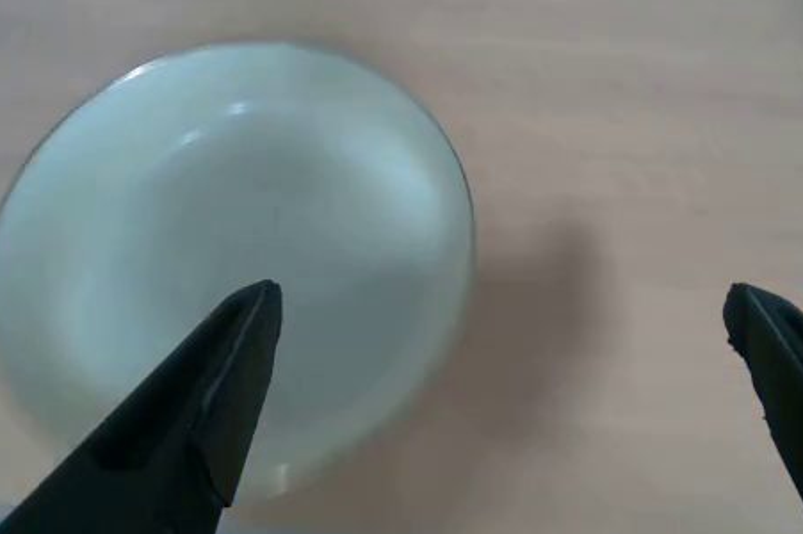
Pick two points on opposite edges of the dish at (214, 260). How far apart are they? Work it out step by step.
True size ≈ 14.9 cm
Endpoints: (1, 208), (457, 320)
Apparent size = √((457 - 1)² + (320 - 208)²) = 470 px
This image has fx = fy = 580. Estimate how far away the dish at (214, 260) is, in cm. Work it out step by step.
Depth = focal length · true size / apparent size = 580 · 14.9 / 470 = 18.4 cm
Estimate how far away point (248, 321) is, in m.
0.104
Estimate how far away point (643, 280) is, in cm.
18.3
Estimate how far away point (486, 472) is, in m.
0.161
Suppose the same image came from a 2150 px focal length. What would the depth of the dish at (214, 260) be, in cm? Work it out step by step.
Depth = focal length · true size / apparent size = 2150 · 14.9 / 470 = 68.2 cm
